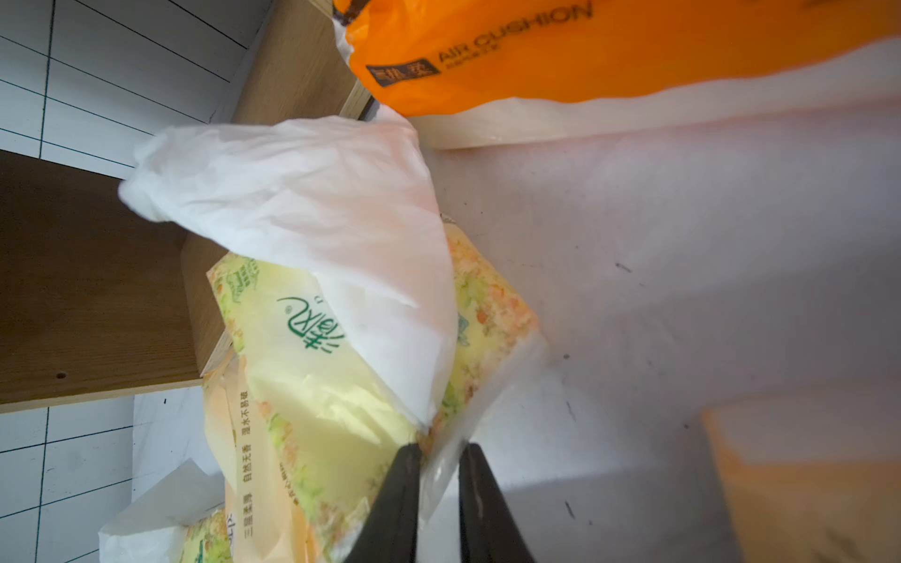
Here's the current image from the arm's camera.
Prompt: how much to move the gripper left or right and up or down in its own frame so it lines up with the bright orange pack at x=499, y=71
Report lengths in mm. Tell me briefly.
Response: Move 15mm to the right and 97mm up.

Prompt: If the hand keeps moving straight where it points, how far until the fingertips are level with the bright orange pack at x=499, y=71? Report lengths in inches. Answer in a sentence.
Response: Counting only the direction the gripper points, the bright orange pack at x=499, y=71 is ahead of the jaw tips by 1.6in.

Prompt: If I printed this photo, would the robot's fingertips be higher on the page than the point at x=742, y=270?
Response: No.

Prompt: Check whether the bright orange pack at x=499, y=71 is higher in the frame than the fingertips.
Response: Yes.

